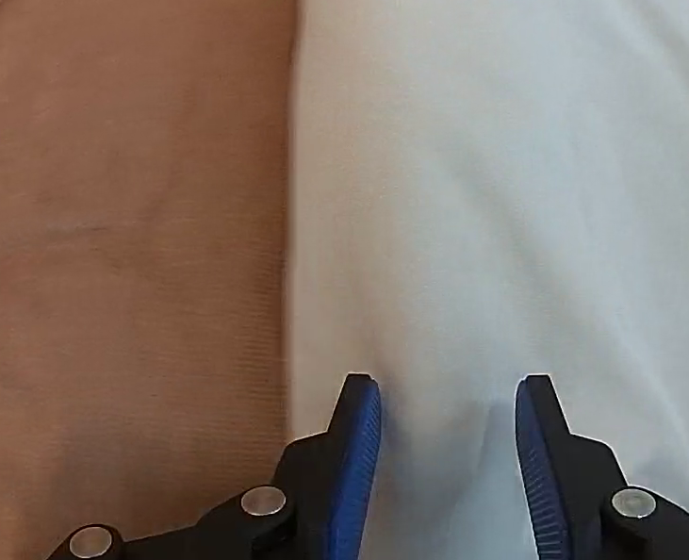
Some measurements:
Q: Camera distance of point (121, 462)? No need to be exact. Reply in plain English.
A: Seen from the camera, point (121, 462) lies at a depth of 122 millimetres.
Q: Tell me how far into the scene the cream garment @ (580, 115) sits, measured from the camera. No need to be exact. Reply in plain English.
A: Measured from the camera, the cream garment @ (580, 115) is 178 millimetres away.
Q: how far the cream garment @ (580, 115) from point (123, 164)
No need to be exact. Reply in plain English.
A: The segment joining the cream garment @ (580, 115) and point (123, 164) has a length of 144 millimetres.
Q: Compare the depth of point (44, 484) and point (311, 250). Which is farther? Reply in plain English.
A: Ranking point (44, 484) and point (311, 250) by depth, the farther comes out as point (311, 250).
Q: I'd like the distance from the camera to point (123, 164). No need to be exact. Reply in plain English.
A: Judging by eye, point (123, 164) is 134 millimetres from the camera.
